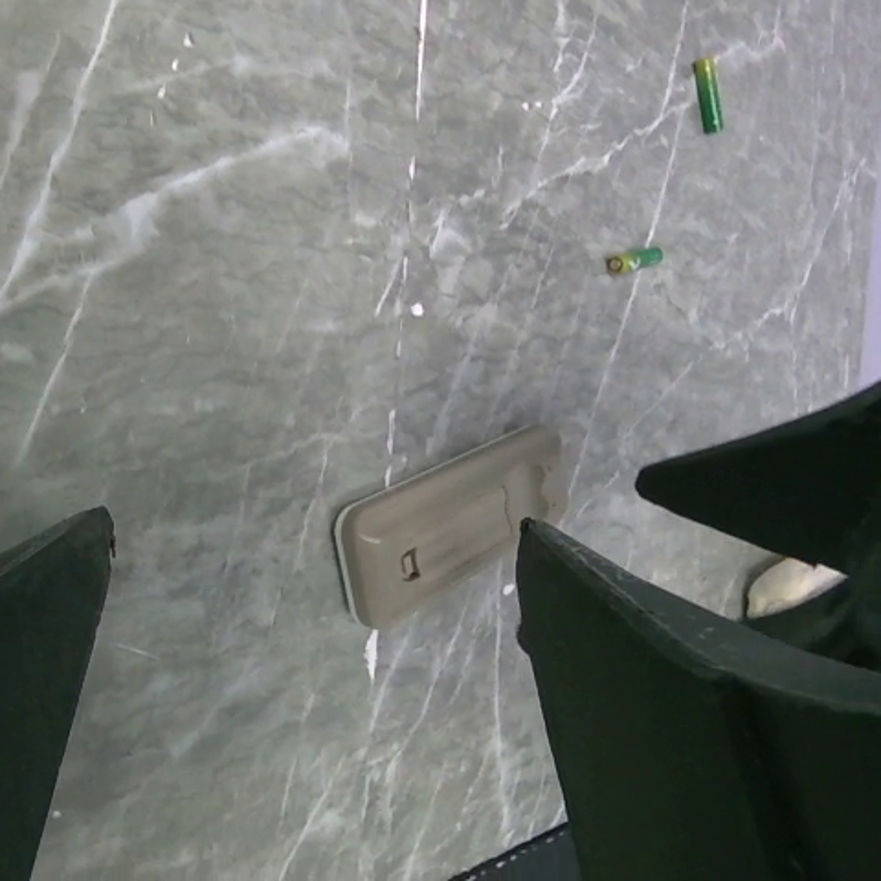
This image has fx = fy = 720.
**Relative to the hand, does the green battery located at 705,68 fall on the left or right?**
right

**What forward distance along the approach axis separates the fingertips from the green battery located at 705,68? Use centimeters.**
~37.3 centimetres

